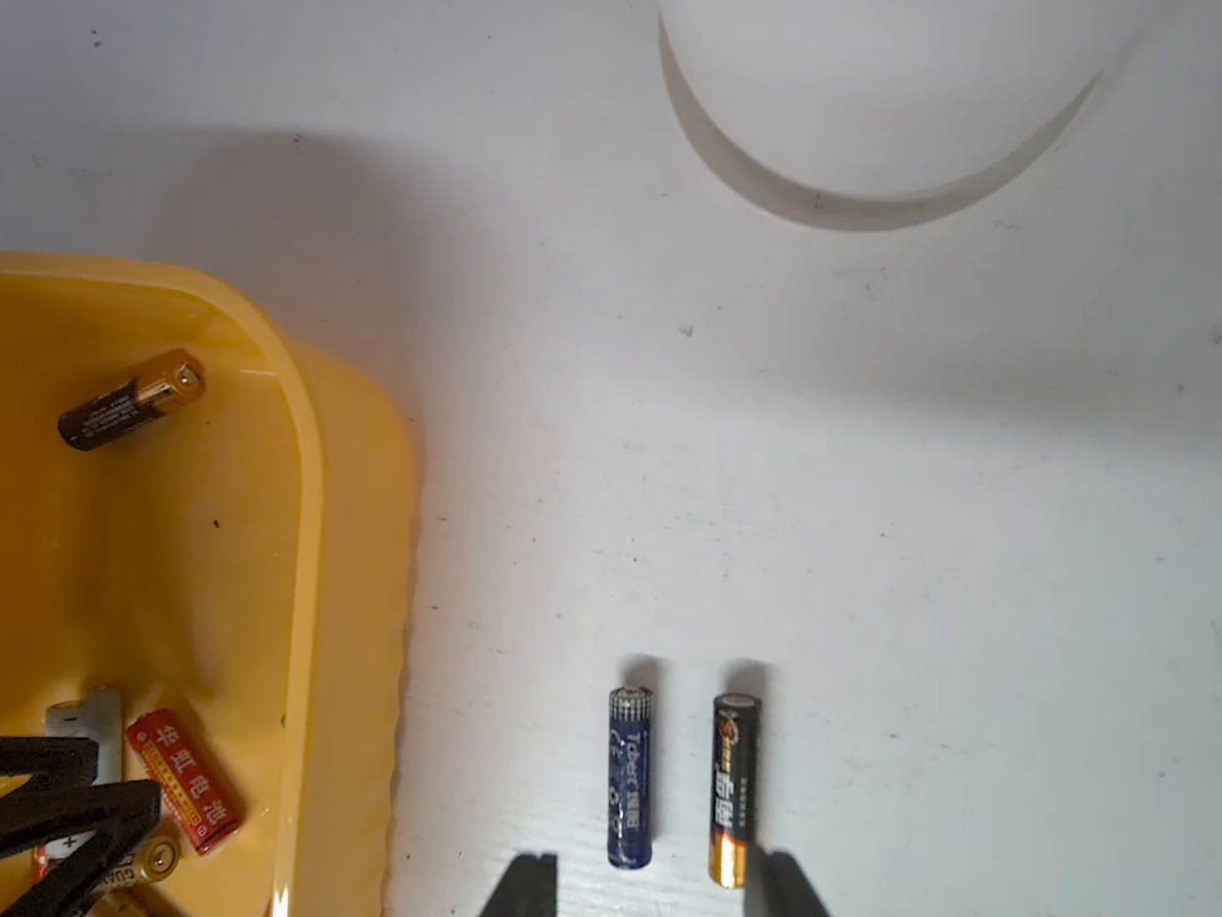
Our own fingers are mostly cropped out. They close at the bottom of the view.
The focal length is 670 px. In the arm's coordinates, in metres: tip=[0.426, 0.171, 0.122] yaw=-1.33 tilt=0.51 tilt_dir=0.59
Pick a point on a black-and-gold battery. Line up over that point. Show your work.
Black-and-gold battery: pixel (732, 789)
Going straight down, the gripper lands at: (709, 699)
Gap right in the image ≈ 0.007 m
Gap up in the image ≈ -0.022 m
Image right, in the arm's axes = (cos(yaw), sin(yaw)) = (cos(-1.33), sin(-1.33)) = (0.238, -0.971)
Image up, in the arm's axes = (-sin(yaw), cos(yaw)) = (0.971, 0.238)
Move = gap right × image right + gap up × image up = 0.007 × (0.238, -0.971) + (-0.022) × (0.971, 0.238) = (-0.020, -0.012) m
New position = tip + move = (0.426, 0.171) + (-0.020, -0.012) = (0.406, 0.159) m
Length of the move = √((-0.020)² + (-0.012)²) = 0.023 m
Already lined up (within 0.02 m)? 0.023 ≥ 0.02, so no
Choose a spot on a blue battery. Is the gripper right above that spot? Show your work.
Blue battery: pixel (630, 782)
Going straight down, the gripper lands at: (709, 699)
Gap right in the image ≈ -0.022 m
Gap up in the image ≈ -0.022 m
Image right, in the arm's axes = (cos(yaw), sin(yaw)) = (cos(-1.33), sin(-1.33)) = (0.238, -0.971)
Image up, in the arm's axes = (-sin(yaw), cos(yaw)) = (0.971, 0.238)
Move = gap right × image right + gap up × image up = -0.022 × (0.238, -0.971) + (-0.022) × (0.971, 0.238) = (-0.027, 0.016) m
New position = tip + move = (0.426, 0.171) + (-0.027, 0.016) = (0.399, 0.187) m
Length of the move = √((-0.027)² + 0.016²) = 0.031 m
Lined up (within 0.02 m)? 0.031 ≥ 0.02, so no
